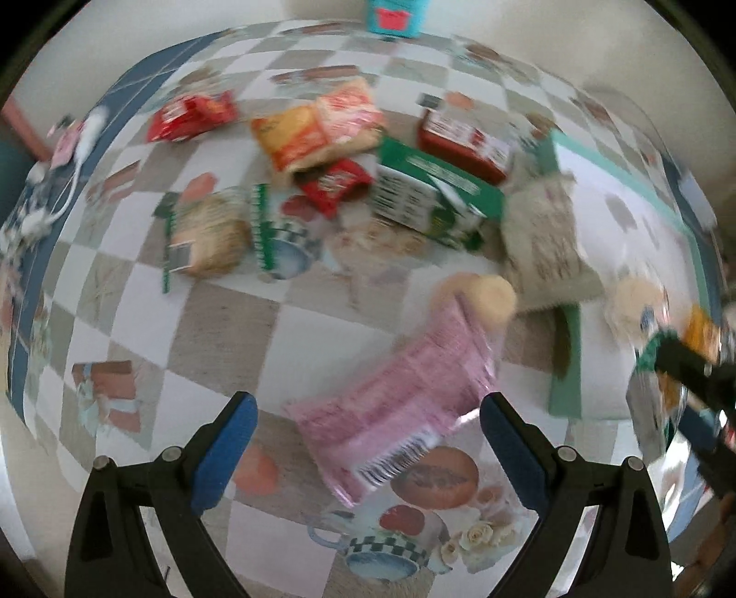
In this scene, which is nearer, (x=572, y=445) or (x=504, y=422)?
(x=504, y=422)

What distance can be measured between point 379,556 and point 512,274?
0.188 meters

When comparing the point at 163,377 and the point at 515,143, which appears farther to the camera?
the point at 515,143

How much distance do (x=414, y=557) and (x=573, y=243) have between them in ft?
0.676

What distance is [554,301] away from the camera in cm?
13.9

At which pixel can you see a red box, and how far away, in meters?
(465,143), 0.158 meters

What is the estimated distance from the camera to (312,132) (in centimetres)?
14.8

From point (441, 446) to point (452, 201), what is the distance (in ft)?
0.430

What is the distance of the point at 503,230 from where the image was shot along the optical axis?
15.5 centimetres

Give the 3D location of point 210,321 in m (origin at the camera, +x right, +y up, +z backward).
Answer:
(-0.095, -0.003, -0.152)

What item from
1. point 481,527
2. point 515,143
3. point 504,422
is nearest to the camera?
point 504,422

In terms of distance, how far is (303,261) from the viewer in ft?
0.532

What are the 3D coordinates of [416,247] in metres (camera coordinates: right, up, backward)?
(0.030, 0.042, -0.166)

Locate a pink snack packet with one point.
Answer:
[405, 396]

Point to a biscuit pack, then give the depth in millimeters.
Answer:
[207, 235], 142 millimeters

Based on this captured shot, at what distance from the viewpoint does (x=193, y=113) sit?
15.6 cm

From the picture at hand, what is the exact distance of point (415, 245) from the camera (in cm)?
16.7

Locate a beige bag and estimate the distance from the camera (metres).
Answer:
[548, 244], 0.134 metres

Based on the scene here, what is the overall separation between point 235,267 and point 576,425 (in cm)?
25.1

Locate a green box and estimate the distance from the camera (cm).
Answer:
(433,198), 13.4 cm

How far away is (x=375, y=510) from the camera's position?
0.132 m

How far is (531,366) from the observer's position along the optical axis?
154 millimetres
